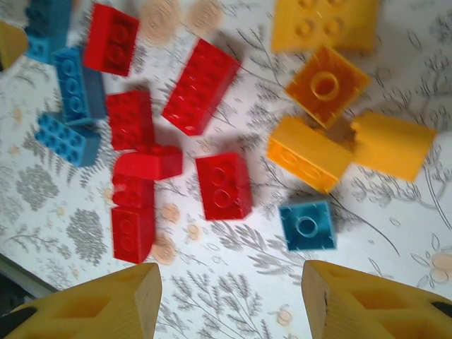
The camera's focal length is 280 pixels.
[request] Trimming the picture from its left side, which would disappear sooner: the small blue brick at pixel 306,224 or the red brick at pixel 223,185?
[reply] The red brick.
[request] Looking from the camera, on which side of the small blue brick at pixel 306,224 would you fail to find the red brick at pixel 223,185, right or left?
[reply] Right.
